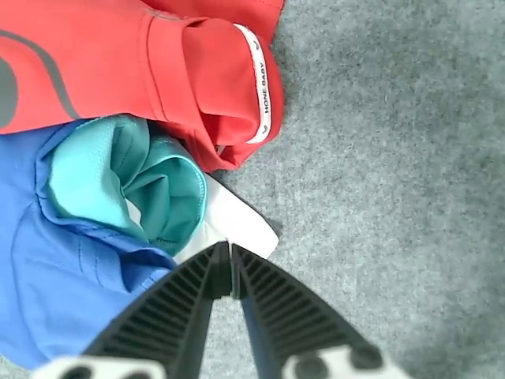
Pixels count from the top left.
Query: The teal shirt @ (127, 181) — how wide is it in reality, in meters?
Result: 0.086 meters
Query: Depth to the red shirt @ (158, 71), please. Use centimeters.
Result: 15.7 centimeters
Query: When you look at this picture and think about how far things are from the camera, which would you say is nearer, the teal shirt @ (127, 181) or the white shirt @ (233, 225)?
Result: the teal shirt
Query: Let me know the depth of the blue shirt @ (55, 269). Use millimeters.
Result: 167 millimeters
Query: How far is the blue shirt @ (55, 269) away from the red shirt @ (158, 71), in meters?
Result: 0.103 meters
